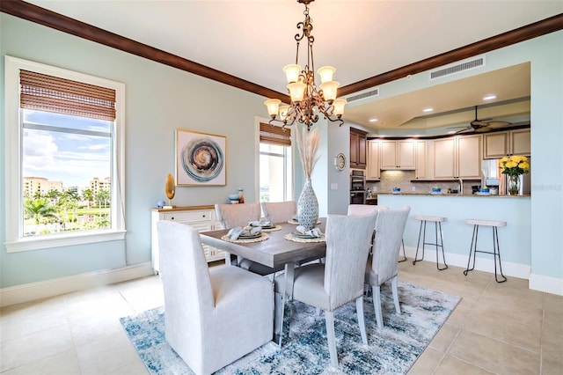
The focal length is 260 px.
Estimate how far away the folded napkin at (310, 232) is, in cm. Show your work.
Opposite edges: (296, 231), (323, 233)
True size: about 21.1 cm
Size in pixels = sqrt((323 - 296)^2 + (233 - 231)^2) = 27 px
Distance from the camera = focal length * true size / size in pixels = 260 * 21.1 / 27 = 203.2 cm
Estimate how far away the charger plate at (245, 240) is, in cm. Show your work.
Opposite edges: (221, 239), (269, 237)
True size: about 35.8 cm
Size in pixels = sqrt((269 - 221)^2 + (239 - 237)^2) = 48 px
Distance from the camera = focal length * true size / size in pixels = 260 * 35.8 / 48 = 193.9 cm
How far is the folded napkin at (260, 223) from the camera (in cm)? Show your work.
Opposite edges: (248, 225), (274, 224)
True size: about 24.4 cm
Size in pixels = sqrt((274 - 248)^2 + (225 - 224)^2) = 26 px
Distance from the camera = focal length * true size / size in pixels = 260 * 24.4 / 26 = 244.0 cm
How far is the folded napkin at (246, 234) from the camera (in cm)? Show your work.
Opposite edges: (226, 235), (261, 232)
True size: about 26.9 cm
Size in pixels = sqrt((261 - 226)^2 + (235 - 232)^2) = 35 px
Distance from the camera = focal length * true size / size in pixels = 260 * 26.9 / 35 = 199.8 cm
